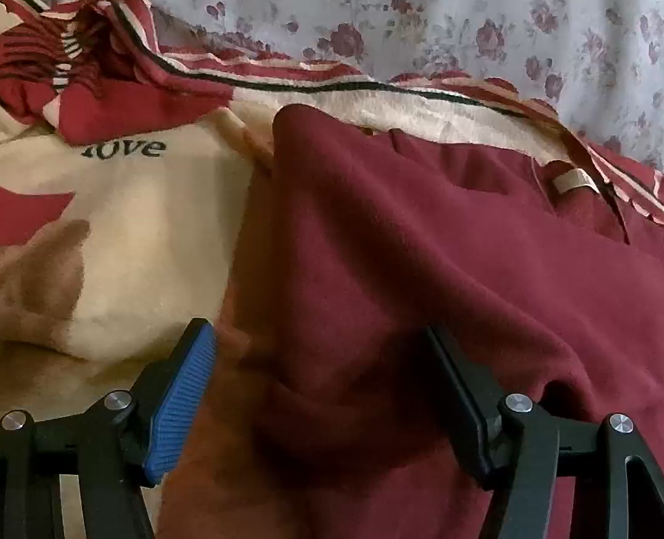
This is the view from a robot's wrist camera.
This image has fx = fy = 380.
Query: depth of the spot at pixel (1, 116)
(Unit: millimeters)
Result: 157 millimeters.
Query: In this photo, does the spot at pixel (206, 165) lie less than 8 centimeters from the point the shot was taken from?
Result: No.
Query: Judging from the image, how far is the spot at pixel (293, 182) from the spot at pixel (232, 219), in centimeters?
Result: 4.2 centimeters.
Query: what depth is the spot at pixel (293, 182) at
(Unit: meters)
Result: 0.141 meters.
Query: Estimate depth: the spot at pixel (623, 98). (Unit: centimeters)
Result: 24.7 centimeters.
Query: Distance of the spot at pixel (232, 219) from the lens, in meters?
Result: 0.168 meters.
